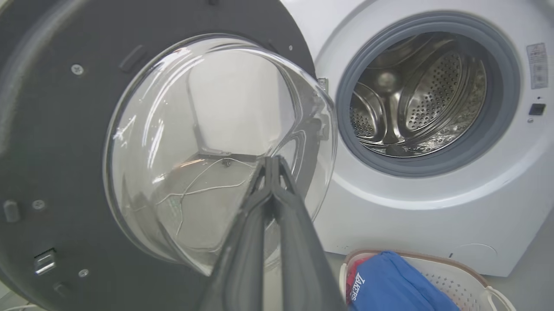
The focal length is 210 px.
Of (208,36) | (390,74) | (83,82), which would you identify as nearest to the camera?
(83,82)

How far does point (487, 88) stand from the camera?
407 mm

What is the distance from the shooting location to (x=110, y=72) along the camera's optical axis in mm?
163

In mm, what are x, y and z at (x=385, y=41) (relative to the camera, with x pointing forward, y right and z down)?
(406, 213, -211)

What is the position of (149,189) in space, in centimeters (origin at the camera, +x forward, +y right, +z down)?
(19.9, -11.9, 3.8)

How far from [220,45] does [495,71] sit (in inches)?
19.73

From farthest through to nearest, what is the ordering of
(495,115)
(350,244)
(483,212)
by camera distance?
(350,244) → (483,212) → (495,115)

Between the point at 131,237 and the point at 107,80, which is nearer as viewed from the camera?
the point at 107,80

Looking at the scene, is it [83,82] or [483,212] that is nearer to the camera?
[83,82]

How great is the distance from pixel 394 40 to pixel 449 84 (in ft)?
1.543

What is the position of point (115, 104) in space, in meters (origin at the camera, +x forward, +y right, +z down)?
(0.171, -0.131, -0.037)

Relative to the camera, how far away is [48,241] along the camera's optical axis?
149mm

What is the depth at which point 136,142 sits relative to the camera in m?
0.189

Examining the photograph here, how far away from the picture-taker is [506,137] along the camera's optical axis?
0.411m

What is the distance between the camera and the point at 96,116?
0.162 meters

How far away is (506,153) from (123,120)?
661 mm

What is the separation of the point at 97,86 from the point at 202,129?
0.324 ft

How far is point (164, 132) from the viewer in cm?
20.5

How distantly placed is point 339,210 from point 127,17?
575mm

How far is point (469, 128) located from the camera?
1.470ft

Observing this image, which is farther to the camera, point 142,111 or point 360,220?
point 360,220

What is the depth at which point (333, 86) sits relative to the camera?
0.467 m

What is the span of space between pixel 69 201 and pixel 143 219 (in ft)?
0.191
